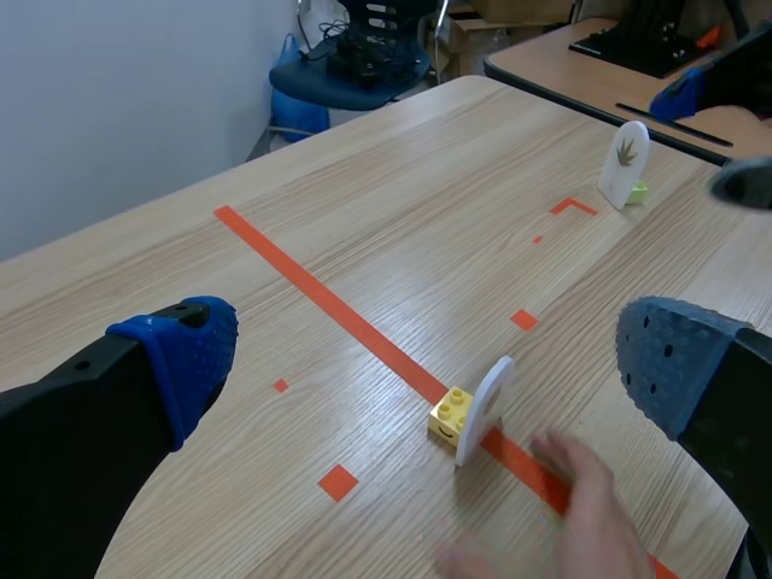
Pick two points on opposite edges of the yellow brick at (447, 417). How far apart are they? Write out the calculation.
Physical size ≈ 3.6 cm
Endpoints: (441, 436), (457, 388)
Size in the image = sqrt((457 - 441)^2 + (436 - 388)^2) = 51 px
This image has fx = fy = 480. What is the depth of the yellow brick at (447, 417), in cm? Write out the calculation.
Depth = focal length * physical size / size in the image = 480 * 3.6 / 51 = 33.9 cm
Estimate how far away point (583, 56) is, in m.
0.88
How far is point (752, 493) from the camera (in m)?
0.08
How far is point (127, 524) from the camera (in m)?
0.29
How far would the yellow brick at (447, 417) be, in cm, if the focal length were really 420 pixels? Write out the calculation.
Depth = focal length * physical size / size in the image = 420 * 3.6 / 51 = 29.6 cm
